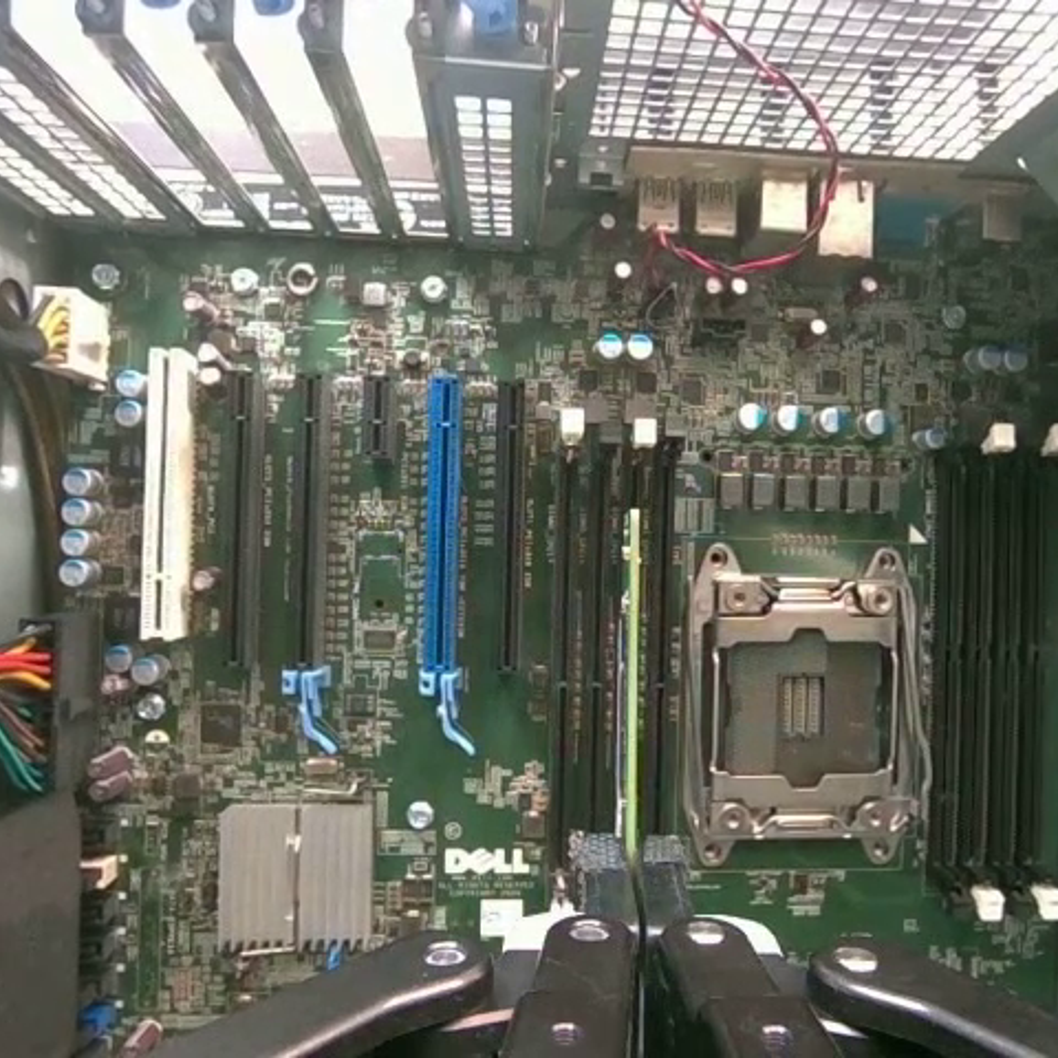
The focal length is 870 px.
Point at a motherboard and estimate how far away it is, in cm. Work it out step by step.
Position in the image: (413, 512)
Edge pixels: (104, 630), (938, 602)
Apparent span = √((938 − 104)² + (630 − 602)²) = 834 px
Actual span ≈ 26.3 cm
Distance = focal length × actual span / apparent span = 870 × 26.3 / 834 = 27.4 cm
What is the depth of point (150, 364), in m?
0.25
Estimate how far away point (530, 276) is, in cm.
27.6
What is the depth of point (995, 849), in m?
0.28
